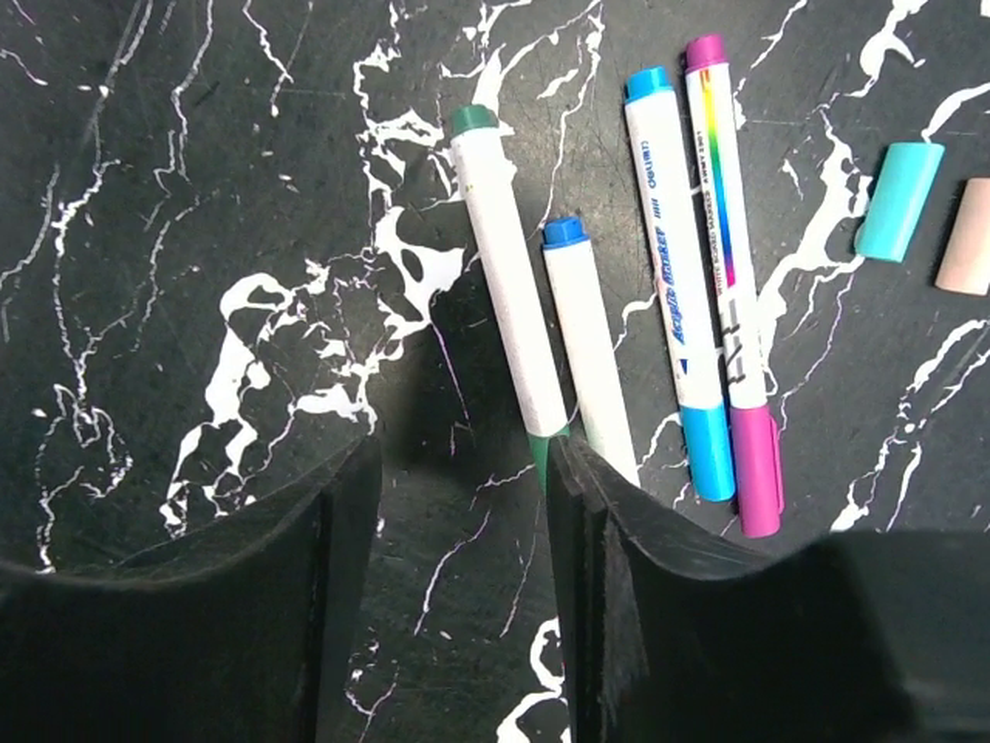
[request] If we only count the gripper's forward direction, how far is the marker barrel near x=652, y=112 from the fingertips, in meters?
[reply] About 0.067 m, forward only.
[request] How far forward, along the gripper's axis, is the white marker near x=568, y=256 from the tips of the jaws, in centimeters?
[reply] 4.7 cm.
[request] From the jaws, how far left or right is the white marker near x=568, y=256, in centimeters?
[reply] 2.8 cm right, approximately.
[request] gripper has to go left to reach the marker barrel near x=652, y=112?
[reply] Nope
